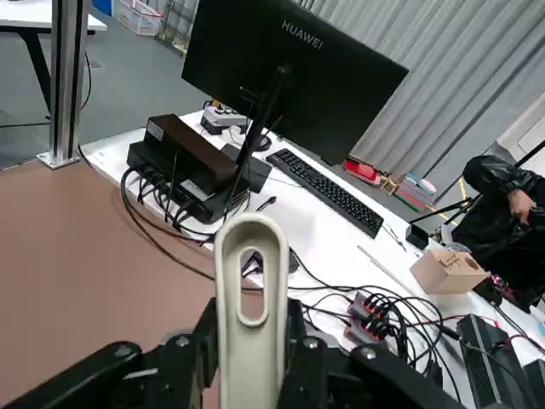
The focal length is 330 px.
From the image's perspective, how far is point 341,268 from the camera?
33.93 inches

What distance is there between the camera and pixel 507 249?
1.36 metres

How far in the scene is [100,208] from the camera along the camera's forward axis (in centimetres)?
67.2

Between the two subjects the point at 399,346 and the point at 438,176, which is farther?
the point at 438,176

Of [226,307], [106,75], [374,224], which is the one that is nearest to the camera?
[226,307]

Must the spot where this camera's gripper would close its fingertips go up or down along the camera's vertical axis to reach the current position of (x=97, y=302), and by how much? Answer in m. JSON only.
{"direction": "down", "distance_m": 0.100}

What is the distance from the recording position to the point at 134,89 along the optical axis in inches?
102.03

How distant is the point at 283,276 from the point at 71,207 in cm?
65.1

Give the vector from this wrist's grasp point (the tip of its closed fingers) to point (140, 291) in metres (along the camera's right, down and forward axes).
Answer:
(-0.226, 0.094, 0.419)

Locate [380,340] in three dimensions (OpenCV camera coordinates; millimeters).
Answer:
(226, 279, 699)

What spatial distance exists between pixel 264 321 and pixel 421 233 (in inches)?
44.65

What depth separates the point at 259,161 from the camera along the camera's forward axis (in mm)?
1071

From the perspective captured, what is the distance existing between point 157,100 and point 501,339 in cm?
262.4

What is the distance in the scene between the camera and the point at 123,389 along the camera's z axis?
0.10 meters

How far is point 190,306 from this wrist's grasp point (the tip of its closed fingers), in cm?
48.0

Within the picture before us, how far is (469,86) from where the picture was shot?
2.78 m

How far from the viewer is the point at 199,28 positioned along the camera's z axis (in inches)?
33.25

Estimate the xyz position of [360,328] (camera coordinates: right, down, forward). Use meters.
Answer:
(0.185, 0.254, 0.702)

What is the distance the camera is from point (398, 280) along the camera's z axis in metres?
0.93

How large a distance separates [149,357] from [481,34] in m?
3.35

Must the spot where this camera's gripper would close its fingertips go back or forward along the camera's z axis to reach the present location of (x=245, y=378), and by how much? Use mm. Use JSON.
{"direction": "back", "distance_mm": 21}

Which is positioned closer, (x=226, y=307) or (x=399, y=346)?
(x=226, y=307)

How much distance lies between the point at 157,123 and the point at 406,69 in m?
0.60

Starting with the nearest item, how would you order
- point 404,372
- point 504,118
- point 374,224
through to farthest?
1. point 404,372
2. point 374,224
3. point 504,118

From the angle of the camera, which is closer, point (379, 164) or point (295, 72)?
point (295, 72)

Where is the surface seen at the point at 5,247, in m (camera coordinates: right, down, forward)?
(-0.437, 0.062, 0.532)

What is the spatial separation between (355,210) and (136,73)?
8.329 feet
